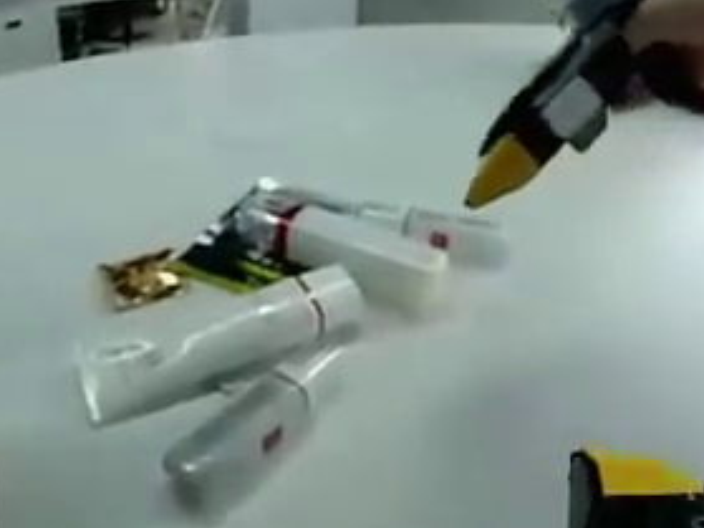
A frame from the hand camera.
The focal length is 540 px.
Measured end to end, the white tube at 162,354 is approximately 19.2 cm.
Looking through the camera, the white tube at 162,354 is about 33.3 cm away.
